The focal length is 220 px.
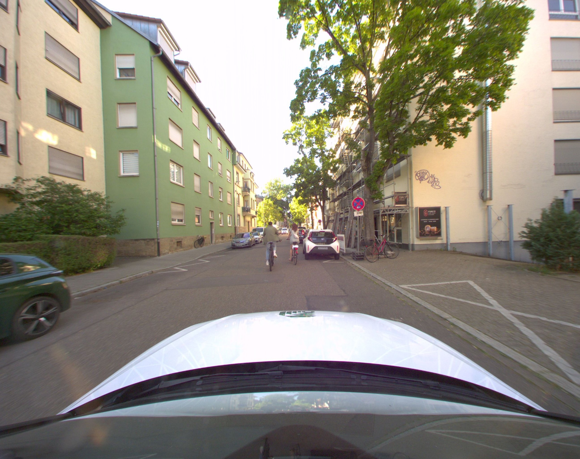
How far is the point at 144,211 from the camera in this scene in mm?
13384

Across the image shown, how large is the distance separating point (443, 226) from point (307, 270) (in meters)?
8.38

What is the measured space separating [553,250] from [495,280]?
6.51 feet

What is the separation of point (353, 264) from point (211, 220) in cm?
1746

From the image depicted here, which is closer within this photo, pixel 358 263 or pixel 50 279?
pixel 50 279

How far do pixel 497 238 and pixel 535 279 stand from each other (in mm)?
8040

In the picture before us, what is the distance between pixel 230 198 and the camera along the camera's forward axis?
99.1ft

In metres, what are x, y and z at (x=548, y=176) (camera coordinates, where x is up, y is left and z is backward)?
(2.73, -13.56, -11.58)

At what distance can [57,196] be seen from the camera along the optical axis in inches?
335

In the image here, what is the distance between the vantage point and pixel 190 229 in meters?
17.9

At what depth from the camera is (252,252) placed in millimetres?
15427

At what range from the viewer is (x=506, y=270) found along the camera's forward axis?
20.6 ft

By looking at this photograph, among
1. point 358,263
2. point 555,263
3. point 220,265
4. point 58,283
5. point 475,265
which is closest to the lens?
point 58,283

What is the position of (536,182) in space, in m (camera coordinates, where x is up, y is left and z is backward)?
(2.38, -12.95, -11.58)

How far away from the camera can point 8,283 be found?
3165mm

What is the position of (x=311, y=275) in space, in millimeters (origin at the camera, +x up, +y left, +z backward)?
(-1550, -579, -7219)

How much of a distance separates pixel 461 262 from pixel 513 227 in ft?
22.6

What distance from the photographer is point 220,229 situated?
83.1ft

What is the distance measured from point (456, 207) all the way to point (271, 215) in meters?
56.5

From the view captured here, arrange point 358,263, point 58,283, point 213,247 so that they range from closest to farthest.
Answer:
point 58,283 → point 358,263 → point 213,247

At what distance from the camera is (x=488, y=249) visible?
37.7ft

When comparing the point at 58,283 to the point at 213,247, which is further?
the point at 213,247

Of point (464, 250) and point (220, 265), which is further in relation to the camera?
point (464, 250)
